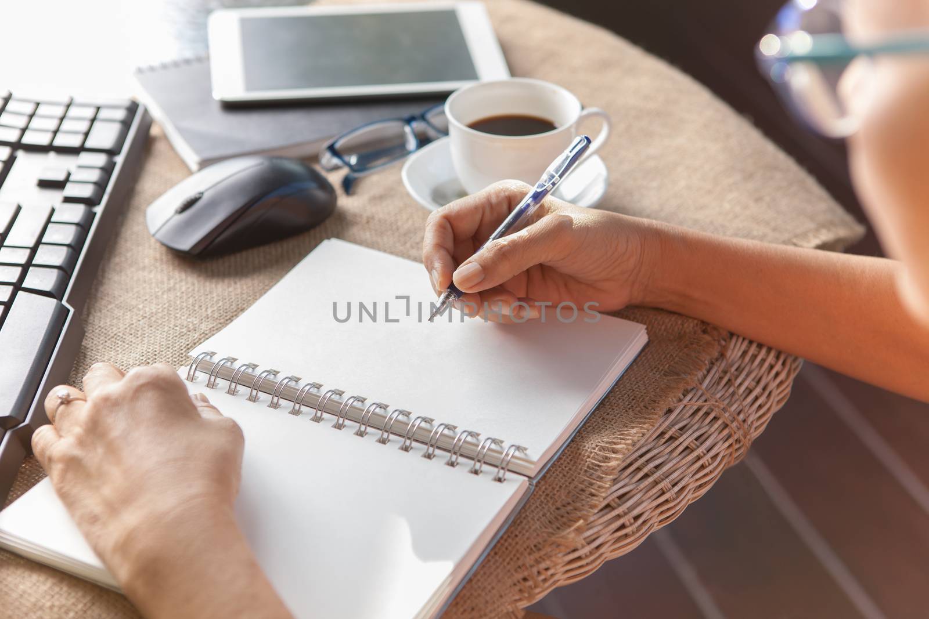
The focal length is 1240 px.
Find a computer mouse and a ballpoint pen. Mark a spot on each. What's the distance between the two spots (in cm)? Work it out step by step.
Computer mouse: at (240, 205), depth ≈ 68.7 cm
Ballpoint pen: at (524, 208), depth ≈ 65.2 cm
Gap in the image plane ≈ 15.6 cm
Depth gap = 68.7 - 65.2 = 3.5 cm
Straight-line distance = sqrt(gap in the image plane^2 + depth gap^2) = sqrt(15.6^2 + 3.5^2) = 16.0 cm
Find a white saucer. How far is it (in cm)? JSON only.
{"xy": [447, 187], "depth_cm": 75.9}
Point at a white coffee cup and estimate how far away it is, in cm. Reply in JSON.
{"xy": [514, 150], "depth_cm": 70.2}
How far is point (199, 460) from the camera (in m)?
0.540
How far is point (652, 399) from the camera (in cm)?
61.6
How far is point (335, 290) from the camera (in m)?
0.666
